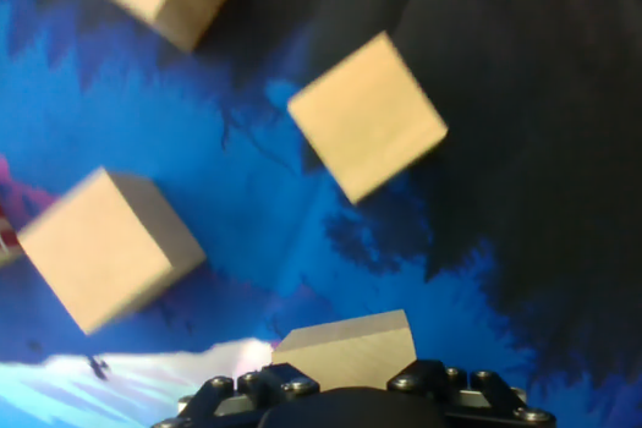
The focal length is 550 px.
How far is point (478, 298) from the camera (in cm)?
33.7
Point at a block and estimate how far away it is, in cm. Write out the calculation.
Location: (110, 246)
Endpoints: (53, 289), (166, 202)
Size in pixels = √((166 - 53)² + (289 - 202)²) = 143 px
Actual size ≈ 7.5 cm
Depth = focal length · actual size / size in pixels = 550 · 7.5 / 143 = 28.8 cm
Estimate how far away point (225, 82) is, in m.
0.34
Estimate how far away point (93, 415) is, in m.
0.34
